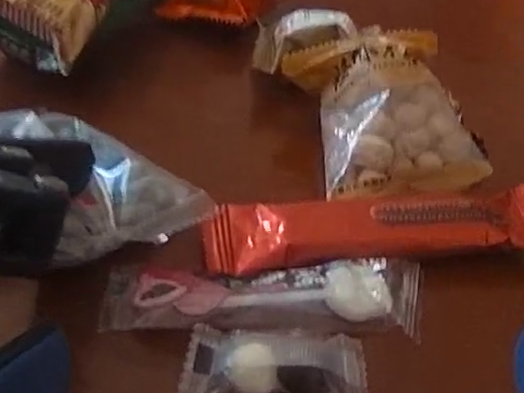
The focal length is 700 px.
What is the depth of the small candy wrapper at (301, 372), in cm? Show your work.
True size ≈ 5.2 cm
Opposite edges: (184, 367), (365, 376)
Size in the image = √((365 - 184)² + (376 - 367)²) = 181 px
Distance from the camera = focal length × true size / size in the image = 700 × 5.2 / 181 = 20.1 cm
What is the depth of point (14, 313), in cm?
20.4
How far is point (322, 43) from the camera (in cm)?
31.9
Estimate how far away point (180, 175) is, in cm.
27.1
